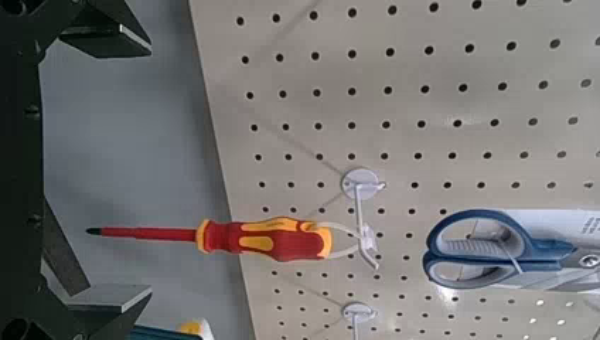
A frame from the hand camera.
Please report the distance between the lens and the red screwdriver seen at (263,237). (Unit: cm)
21.8 centimetres
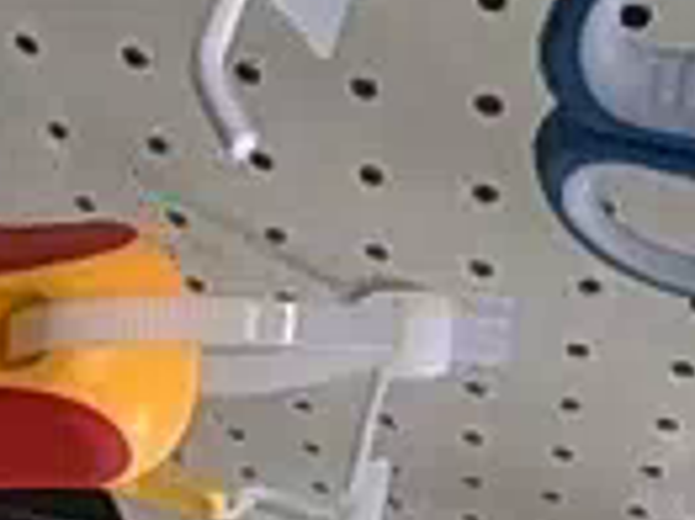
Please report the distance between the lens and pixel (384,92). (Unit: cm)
27.1 centimetres
